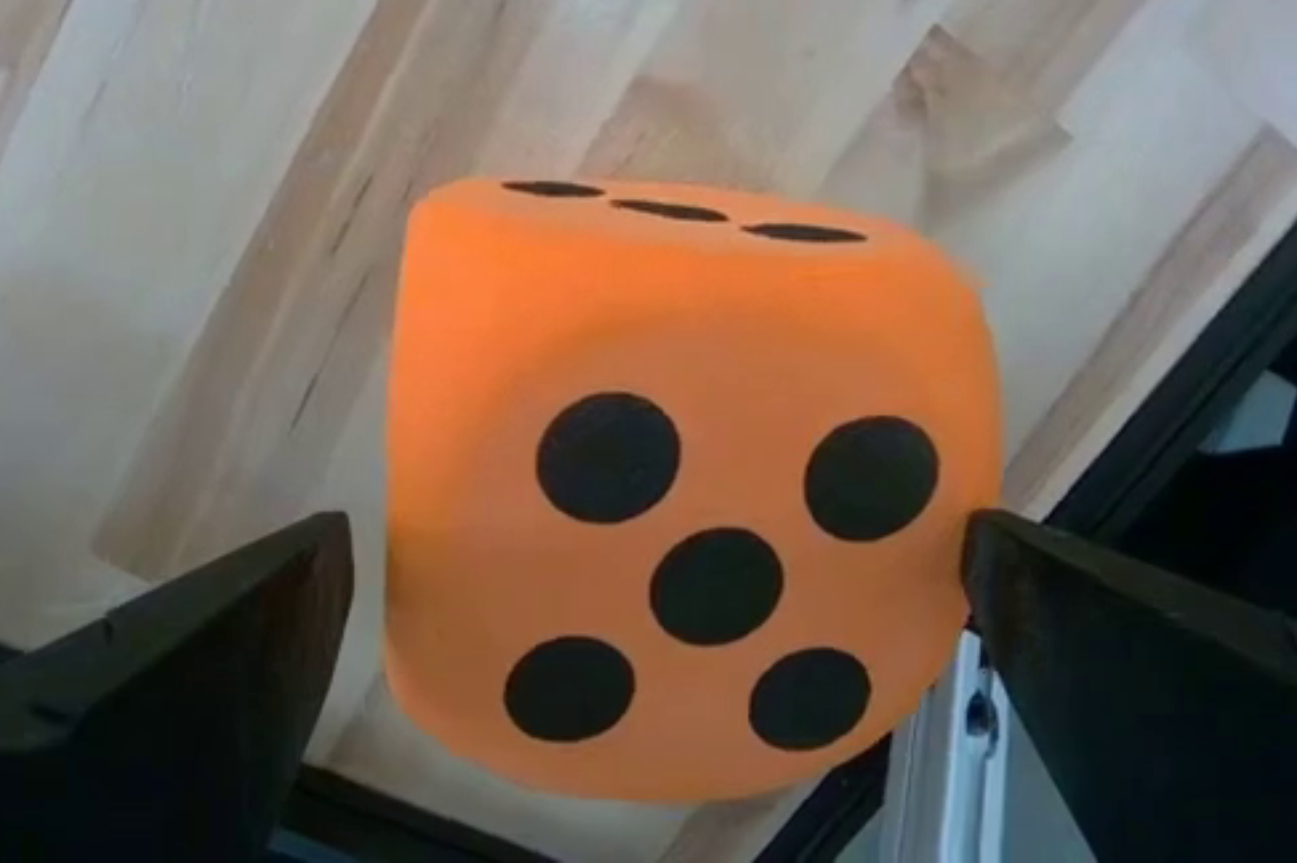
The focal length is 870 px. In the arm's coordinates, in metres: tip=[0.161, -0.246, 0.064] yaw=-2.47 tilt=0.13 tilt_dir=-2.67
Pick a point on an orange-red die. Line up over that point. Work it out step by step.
Orange-red die: pixel (693, 392)
Going straight down, the gripper lands at: (665, 541)
Gap right in the picture ≈ 0.002 m
Gap up in the picture ≈ 0.023 m
Picture right, in the arm's axes = (cos(yaw), sin(yaw)) = (cos(-2.47), sin(-2.47)) = (-0.783, -0.622)
Picture up, in the arm's axes = (-sin(yaw), cos(yaw)) = (0.622, -0.783)
Move = gap right × picture right + gap up × picture up = 0.002 × (-0.783, -0.622) + 0.023 × (0.622, -0.783) = (0.013, -0.019) m
New position = tip + move = (0.161, -0.246) + (0.013, -0.019) = (0.174, -0.265) m
Distance to move = √(0.013² + (-0.019)²) = 0.023 m
Already lined up (within 0.02 m)? 0.023 ≥ 0.02, so no
